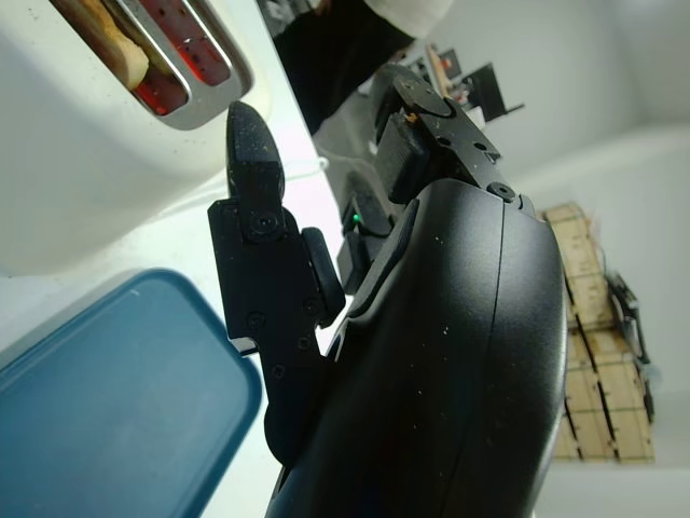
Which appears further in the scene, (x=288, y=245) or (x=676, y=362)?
(x=676, y=362)

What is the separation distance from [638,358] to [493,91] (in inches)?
105.22

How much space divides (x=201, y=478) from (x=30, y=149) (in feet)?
0.780

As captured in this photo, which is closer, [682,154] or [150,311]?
[150,311]

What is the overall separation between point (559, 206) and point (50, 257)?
3602 millimetres

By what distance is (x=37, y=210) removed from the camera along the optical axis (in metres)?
0.138

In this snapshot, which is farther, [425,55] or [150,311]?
[425,55]

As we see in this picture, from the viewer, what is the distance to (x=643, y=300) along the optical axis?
2772mm

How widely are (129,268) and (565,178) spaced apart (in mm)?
3646

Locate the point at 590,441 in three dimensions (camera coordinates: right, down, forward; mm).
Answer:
(2330, 1707, 2873)

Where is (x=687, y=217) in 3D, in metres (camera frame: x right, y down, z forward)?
(2.967, -0.300, 2.616)

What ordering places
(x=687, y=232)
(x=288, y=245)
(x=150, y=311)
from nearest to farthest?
(x=288, y=245)
(x=150, y=311)
(x=687, y=232)

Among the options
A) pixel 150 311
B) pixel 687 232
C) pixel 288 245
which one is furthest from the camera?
pixel 687 232

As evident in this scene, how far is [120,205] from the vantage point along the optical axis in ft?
0.468

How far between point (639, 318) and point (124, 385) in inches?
152.38

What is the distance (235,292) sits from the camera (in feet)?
0.246

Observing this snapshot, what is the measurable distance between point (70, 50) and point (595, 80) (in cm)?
407.8

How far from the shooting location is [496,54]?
3084 mm

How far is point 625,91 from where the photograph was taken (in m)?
2.879

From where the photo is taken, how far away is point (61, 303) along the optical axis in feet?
0.654

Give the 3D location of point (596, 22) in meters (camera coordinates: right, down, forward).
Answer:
(2.390, -2.094, 2.839)

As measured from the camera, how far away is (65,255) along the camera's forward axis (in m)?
0.180

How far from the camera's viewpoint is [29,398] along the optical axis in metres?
0.169
